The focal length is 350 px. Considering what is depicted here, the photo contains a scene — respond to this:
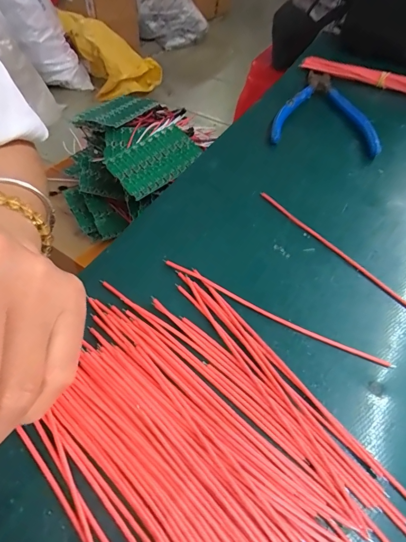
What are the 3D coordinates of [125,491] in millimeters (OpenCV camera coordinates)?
(-33, 94, 150)

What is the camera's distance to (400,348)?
20.2 cm

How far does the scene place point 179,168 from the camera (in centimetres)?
54.7

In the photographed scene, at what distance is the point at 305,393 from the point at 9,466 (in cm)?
14.2

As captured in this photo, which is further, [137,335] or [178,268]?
[178,268]

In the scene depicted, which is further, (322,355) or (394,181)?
(394,181)

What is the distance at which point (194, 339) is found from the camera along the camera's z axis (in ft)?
0.639

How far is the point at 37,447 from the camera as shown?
0.520 ft

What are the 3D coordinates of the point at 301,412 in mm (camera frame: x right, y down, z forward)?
(49, 70, 173)

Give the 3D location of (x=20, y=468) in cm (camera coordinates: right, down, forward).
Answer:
(-8.0, 8.7, 15.4)

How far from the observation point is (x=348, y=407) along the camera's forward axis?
0.180 m

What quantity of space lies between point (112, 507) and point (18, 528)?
1.49 inches

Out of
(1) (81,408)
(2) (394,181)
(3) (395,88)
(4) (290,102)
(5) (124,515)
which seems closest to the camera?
(5) (124,515)

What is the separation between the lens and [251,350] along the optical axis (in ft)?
0.629

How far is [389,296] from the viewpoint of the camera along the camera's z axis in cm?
22.3

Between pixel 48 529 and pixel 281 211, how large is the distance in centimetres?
22.9

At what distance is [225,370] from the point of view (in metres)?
0.185

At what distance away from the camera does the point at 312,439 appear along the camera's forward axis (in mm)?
167

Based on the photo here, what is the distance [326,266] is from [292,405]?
0.329 feet

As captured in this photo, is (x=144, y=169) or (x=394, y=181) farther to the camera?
(x=144, y=169)

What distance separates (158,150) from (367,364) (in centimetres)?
47.2

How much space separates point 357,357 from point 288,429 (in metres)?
0.060

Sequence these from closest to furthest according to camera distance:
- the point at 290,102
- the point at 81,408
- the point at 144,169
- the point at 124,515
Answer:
the point at 124,515 → the point at 81,408 → the point at 290,102 → the point at 144,169
